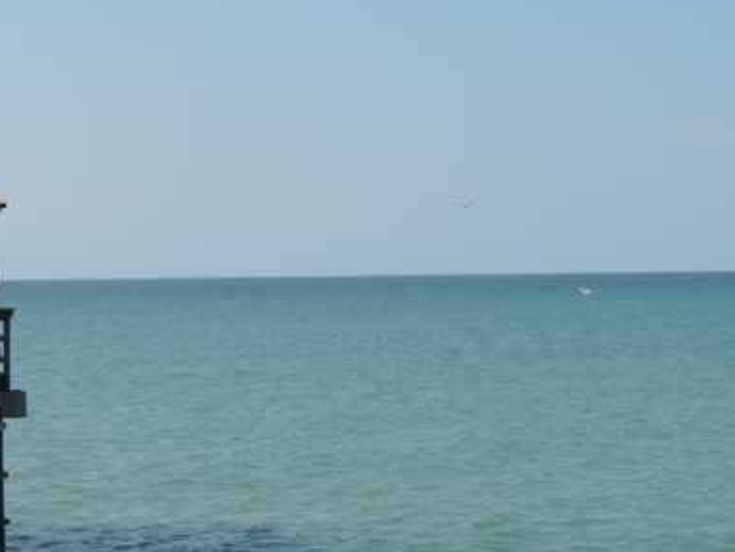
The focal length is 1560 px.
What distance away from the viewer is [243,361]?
71.4m

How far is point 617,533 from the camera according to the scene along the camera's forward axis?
24.3 meters

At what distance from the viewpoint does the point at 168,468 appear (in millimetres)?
32950

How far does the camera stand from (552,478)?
3073 cm

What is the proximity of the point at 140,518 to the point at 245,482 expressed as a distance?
4915 mm

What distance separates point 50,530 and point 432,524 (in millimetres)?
6139

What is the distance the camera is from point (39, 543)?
23598mm

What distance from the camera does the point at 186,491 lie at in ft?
97.0

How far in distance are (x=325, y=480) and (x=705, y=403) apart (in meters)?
19.7

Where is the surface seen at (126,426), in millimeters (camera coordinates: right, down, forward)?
(-6492, 4071, 41986)

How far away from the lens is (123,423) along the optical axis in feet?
141

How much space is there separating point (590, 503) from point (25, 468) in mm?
12355

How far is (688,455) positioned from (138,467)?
11991mm

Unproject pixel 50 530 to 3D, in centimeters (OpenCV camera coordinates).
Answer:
(-507, 406, 2488)

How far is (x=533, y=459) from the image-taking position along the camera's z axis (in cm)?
3378

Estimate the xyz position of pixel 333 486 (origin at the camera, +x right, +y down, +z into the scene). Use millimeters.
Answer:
(-665, 4054, 30136)

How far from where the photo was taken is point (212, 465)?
110ft
